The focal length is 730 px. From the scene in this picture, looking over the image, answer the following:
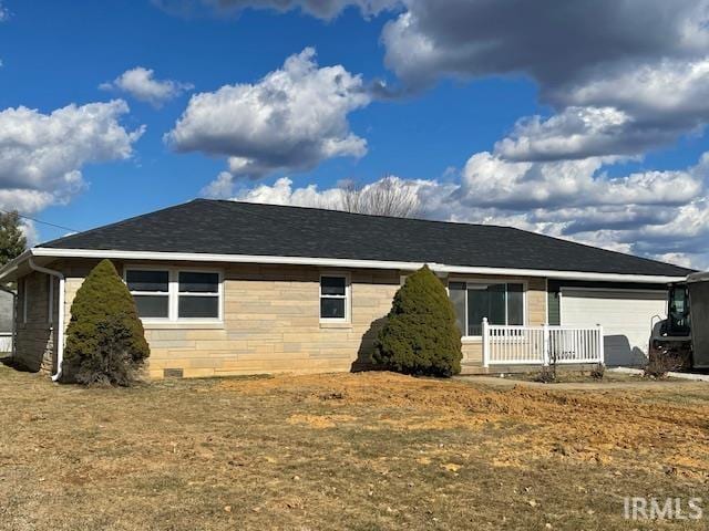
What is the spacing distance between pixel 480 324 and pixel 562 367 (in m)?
2.32

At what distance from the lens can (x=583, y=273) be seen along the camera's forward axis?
19719 millimetres

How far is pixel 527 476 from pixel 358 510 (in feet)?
6.33

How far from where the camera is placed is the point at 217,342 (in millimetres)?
15664

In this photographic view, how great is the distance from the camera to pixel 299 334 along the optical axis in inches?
648

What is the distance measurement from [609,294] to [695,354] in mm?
3104

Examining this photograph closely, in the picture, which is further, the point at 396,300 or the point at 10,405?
the point at 396,300

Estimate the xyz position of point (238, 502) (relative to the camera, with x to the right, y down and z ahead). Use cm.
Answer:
(-93, 190, 582)

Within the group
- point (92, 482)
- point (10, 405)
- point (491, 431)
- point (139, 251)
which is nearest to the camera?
point (92, 482)

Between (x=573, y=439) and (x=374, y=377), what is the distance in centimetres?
660

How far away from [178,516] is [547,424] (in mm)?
5648

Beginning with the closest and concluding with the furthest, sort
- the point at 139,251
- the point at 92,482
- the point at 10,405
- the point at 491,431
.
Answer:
the point at 92,482 → the point at 491,431 → the point at 10,405 → the point at 139,251

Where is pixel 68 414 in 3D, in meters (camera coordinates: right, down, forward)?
(-4.02, 2.09, 10.22)

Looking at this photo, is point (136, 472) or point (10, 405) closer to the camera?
point (136, 472)

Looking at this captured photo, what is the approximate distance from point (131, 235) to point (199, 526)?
1108cm

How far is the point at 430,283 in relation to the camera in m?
16.1

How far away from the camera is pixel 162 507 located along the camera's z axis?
5.70 metres

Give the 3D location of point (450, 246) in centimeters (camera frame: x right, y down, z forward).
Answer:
(266, -54, 2019)

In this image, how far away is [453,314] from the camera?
1627 cm

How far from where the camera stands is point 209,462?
7.17 metres

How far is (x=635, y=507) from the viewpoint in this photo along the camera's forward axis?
228 inches

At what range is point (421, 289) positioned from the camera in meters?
16.0

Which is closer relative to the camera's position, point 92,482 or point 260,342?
point 92,482
